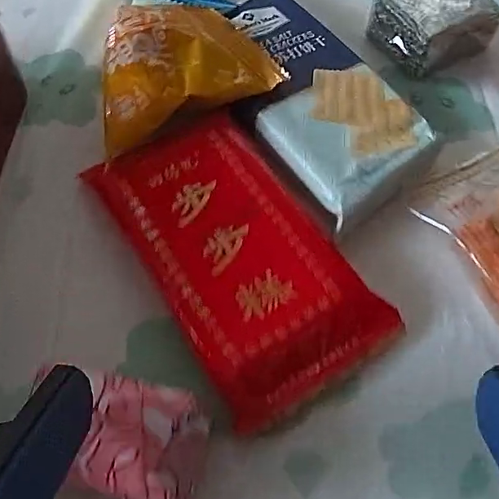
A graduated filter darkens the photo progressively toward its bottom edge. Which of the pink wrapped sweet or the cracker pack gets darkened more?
the pink wrapped sweet
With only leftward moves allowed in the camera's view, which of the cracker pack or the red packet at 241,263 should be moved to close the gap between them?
the cracker pack
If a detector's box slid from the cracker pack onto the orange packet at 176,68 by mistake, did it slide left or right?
left
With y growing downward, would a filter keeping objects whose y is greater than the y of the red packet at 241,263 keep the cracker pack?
no
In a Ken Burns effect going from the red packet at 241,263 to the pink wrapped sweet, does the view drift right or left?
left
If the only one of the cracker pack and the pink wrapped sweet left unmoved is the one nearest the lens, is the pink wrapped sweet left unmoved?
yes
